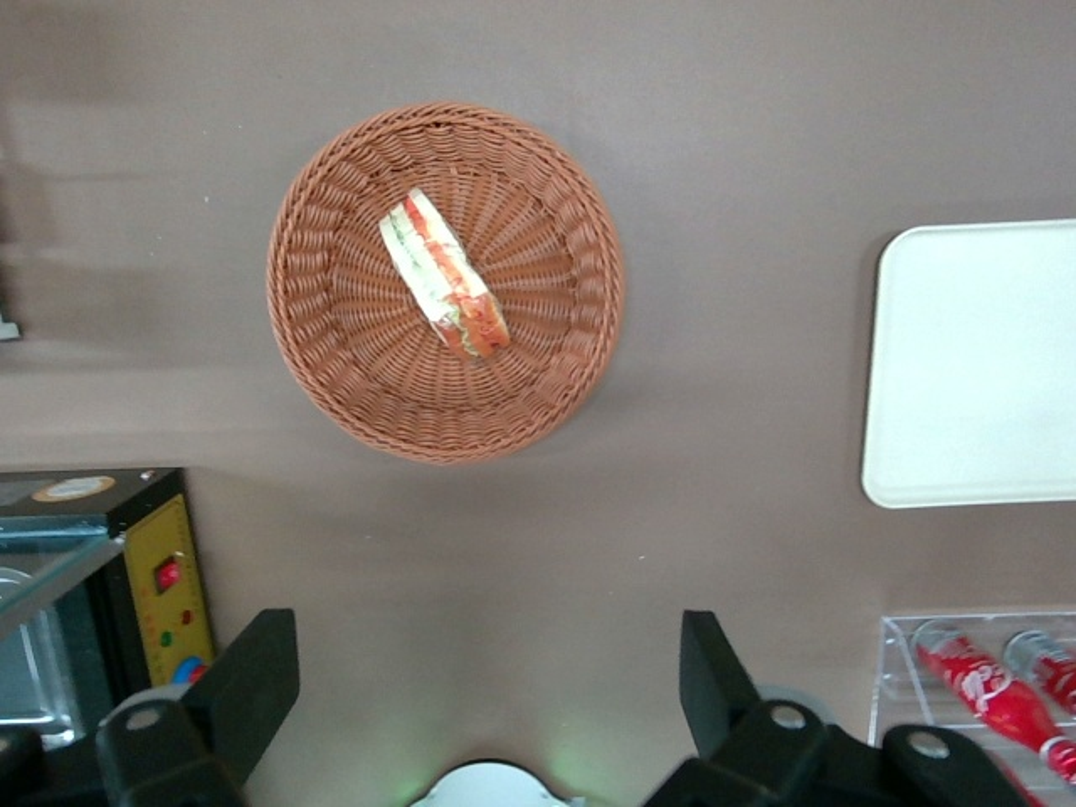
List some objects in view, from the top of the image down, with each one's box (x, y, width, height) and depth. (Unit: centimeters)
1. round wicker basket: [267, 103, 357, 361], 57.0 cm
2. wrapped sandwich: [380, 188, 129, 170], 48.9 cm
3. white rectangular tray: [862, 220, 214, 288], 61.1 cm
4. black yellow toaster oven: [0, 469, 214, 277], 52.7 cm
5. clear plastic bin: [869, 612, 207, 195], 69.3 cm
6. red soda bottle: [913, 620, 163, 163], 58.3 cm

